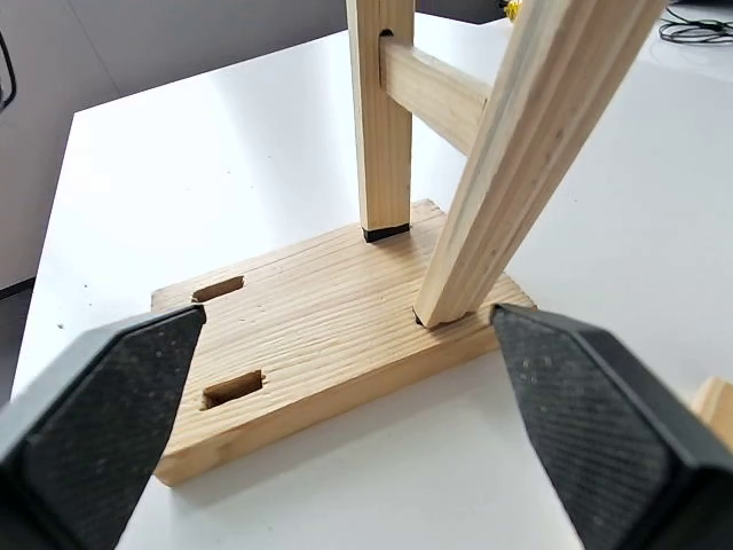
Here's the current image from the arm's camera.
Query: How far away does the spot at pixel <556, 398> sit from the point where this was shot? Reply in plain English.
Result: Roughly 7.0 cm.
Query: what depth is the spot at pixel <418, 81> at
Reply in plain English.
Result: 16.9 cm or so.
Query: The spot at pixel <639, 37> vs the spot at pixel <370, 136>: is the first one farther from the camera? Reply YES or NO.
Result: NO
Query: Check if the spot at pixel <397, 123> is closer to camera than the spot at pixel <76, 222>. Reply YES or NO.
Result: YES
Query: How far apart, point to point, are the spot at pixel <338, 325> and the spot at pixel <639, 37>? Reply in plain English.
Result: roughly 17.6 cm
